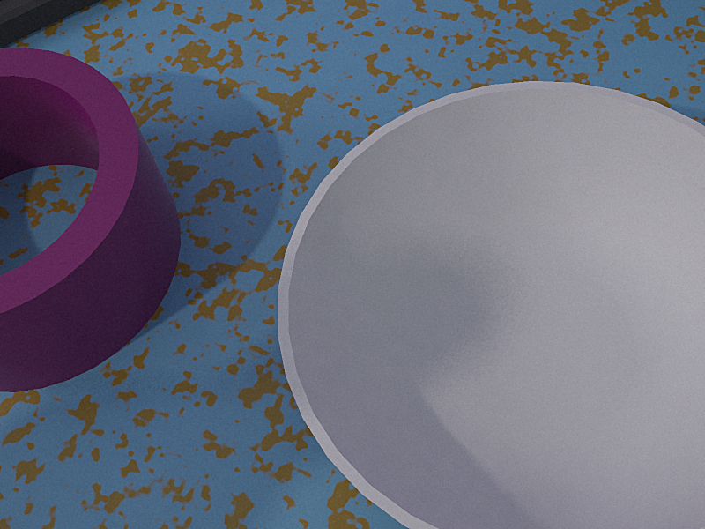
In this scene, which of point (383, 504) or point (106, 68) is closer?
point (383, 504)

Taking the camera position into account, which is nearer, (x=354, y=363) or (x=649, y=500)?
(x=649, y=500)

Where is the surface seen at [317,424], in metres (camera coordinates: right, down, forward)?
(-0.009, 0.040, 0.231)

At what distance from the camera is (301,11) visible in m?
0.357

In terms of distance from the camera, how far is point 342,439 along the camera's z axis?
0.774ft

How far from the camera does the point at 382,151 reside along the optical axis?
275mm

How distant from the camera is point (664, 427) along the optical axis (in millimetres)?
256

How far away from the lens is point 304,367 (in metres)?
0.244

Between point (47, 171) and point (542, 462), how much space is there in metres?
0.200

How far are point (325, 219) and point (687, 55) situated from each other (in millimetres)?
155

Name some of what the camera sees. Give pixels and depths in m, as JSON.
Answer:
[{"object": "bowl", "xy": [509, 312], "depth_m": 0.281}]

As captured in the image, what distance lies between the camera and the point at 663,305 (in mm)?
275

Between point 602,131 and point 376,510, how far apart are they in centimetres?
13.2

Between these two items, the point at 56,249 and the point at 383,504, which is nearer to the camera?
the point at 383,504

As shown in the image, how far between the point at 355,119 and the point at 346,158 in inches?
2.43

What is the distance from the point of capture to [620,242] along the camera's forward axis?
285 millimetres

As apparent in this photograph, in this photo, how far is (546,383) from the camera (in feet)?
0.882

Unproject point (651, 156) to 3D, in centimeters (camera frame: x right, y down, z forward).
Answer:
(9.0, -3.2, 27.5)
